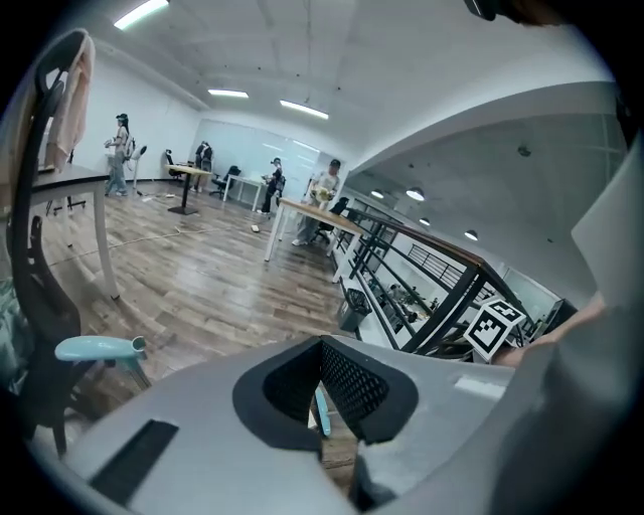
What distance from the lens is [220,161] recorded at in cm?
394.0

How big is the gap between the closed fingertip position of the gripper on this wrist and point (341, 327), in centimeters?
127.7

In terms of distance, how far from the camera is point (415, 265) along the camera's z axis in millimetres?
1064

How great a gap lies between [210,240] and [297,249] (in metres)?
1.307

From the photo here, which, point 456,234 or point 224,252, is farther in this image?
point 456,234

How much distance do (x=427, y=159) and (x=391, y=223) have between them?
3.543 m

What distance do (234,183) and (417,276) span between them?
7.979 meters

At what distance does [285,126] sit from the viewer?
371.7 centimetres

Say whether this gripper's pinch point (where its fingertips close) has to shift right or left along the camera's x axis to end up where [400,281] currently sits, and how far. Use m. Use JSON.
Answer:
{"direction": "right", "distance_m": 0.631}

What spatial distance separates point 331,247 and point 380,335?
6.211 ft

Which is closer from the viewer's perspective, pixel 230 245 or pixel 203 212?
pixel 230 245

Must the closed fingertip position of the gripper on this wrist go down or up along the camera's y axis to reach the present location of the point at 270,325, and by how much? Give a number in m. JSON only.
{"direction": "down", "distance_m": 0.421}

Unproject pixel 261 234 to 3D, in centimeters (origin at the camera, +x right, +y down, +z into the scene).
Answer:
(-101.4, -42.2, 248.0)

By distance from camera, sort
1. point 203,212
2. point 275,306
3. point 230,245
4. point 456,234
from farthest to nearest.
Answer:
point 456,234 → point 203,212 → point 230,245 → point 275,306

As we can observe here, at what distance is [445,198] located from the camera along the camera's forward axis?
457.2 cm

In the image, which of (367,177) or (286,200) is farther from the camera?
(367,177)

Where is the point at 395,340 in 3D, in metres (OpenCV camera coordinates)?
(0.562, 0.605, 0.990)

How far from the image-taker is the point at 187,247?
132.7 centimetres

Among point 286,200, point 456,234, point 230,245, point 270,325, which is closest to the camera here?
point 270,325

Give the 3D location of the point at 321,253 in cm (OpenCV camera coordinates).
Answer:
(1.6, -10.4, 282.6)

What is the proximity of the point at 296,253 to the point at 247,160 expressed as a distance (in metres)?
3.996

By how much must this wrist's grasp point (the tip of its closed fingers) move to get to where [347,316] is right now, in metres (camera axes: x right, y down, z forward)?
(0.215, 0.417, 1.092)

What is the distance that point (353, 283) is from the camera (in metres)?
1.969

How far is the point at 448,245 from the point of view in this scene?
788 millimetres

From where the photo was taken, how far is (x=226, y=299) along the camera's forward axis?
3.415 feet

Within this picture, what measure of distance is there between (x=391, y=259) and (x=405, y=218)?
2255 mm

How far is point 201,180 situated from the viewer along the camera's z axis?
3.844 meters
